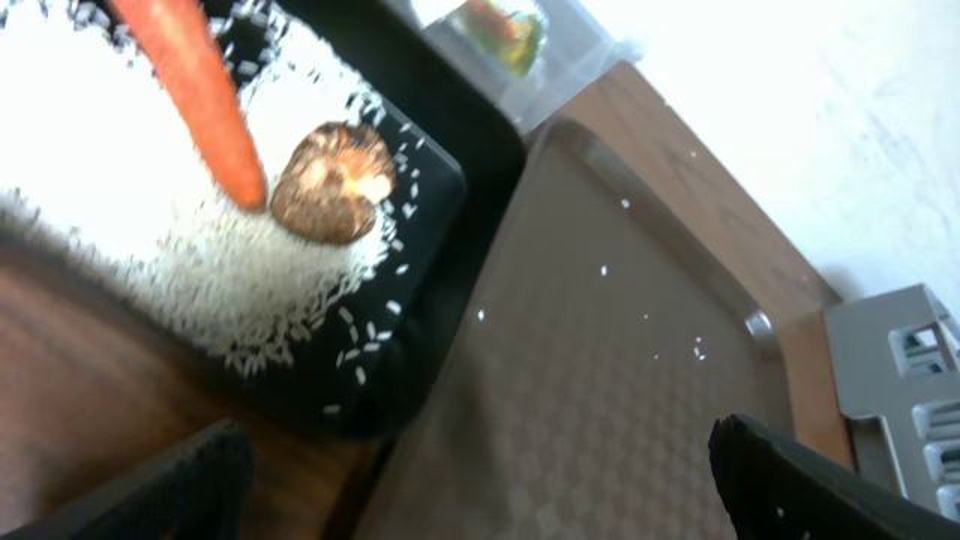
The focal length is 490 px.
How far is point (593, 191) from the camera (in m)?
0.365
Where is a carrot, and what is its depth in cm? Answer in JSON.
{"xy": [182, 72], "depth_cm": 17.6}
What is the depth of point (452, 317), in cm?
19.8
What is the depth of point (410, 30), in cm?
24.3
